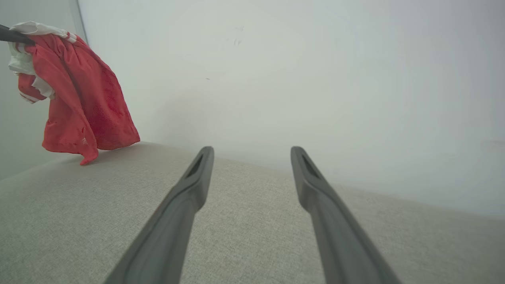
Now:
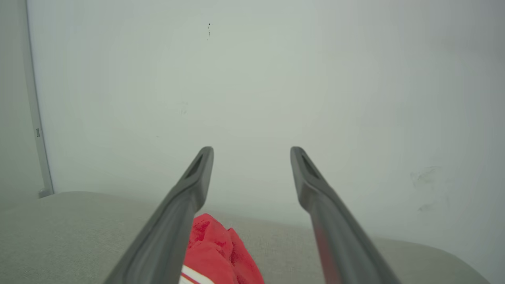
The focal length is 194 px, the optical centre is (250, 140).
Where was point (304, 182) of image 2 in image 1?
on the gripper
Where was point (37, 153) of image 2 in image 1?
hidden
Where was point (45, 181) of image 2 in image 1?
hidden
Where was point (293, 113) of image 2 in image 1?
[410, 23]
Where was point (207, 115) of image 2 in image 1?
[269, 42]
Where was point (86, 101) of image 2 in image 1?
[132, 43]
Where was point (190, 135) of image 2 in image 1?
[246, 73]
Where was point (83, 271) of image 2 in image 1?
[114, 235]
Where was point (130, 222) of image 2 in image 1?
[178, 175]
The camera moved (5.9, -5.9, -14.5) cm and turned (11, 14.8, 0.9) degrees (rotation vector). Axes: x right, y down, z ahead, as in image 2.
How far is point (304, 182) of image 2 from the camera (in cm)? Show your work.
Match in image 1: it moves with the camera, so can't triangulate
Depth by eye ≈ 8.3 cm
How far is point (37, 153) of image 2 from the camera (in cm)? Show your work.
Match in image 1: hidden, so can't triangulate
Depth by eye ≈ 80.4 cm
